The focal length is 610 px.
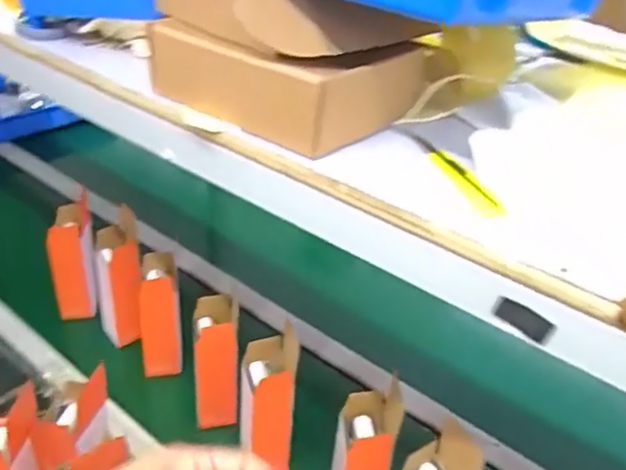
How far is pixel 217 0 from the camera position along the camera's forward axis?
1.763 ft

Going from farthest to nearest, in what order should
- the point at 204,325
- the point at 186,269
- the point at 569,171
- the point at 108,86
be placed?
the point at 186,269
the point at 204,325
the point at 108,86
the point at 569,171

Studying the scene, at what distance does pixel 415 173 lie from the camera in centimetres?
57.9

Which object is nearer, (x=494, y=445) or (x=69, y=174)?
(x=494, y=445)

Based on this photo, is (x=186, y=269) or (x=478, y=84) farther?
(x=186, y=269)

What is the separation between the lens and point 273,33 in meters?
0.55

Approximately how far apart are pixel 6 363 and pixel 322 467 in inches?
21.25

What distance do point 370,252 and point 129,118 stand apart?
0.29 metres

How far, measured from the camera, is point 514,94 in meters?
0.52

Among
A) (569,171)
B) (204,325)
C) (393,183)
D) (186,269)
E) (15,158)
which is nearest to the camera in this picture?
(569,171)

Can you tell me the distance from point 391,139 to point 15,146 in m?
1.43

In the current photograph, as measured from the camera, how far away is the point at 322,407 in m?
1.03

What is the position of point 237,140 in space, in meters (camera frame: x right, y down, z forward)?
(-0.067, -0.084, 0.539)

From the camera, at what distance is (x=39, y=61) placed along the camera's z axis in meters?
0.70

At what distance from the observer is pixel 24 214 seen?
166.3 cm

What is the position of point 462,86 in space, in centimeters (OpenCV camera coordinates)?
(14.8, -14.7, 60.6)

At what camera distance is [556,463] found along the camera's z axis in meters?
0.98

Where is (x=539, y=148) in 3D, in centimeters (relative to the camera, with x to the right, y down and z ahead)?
(18.6, -7.1, 50.5)

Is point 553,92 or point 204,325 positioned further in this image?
point 204,325

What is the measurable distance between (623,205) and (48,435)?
64.3cm

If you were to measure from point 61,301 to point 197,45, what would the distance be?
0.73 metres

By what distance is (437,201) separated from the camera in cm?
57.8

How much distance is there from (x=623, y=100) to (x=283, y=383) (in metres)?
0.51
